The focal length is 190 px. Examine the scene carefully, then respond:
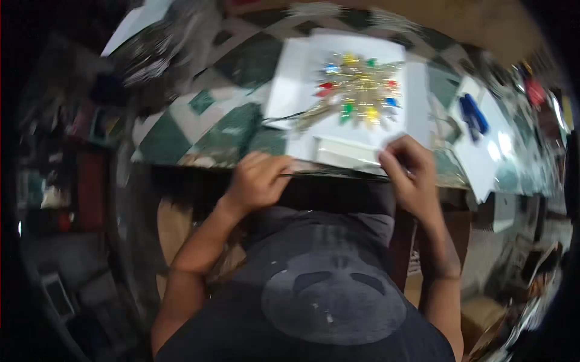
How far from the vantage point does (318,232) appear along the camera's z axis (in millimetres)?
382

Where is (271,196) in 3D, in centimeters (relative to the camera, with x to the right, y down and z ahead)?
(-4.0, 3.4, 32.1)

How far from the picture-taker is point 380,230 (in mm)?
465

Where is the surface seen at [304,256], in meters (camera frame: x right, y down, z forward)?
(0.016, 0.140, 0.306)

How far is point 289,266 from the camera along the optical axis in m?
0.28

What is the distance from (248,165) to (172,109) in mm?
321

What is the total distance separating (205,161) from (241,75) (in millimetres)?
219

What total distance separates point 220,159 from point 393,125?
36.6cm

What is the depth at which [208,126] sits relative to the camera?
15.20 inches

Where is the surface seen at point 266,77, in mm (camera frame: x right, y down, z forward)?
(-64, -220, 370)

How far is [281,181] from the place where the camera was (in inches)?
12.78

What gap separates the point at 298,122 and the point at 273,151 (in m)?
0.08

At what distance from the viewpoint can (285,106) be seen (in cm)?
35.4

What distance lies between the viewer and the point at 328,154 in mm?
328

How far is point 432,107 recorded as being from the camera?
321 mm

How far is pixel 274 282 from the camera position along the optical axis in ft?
0.78
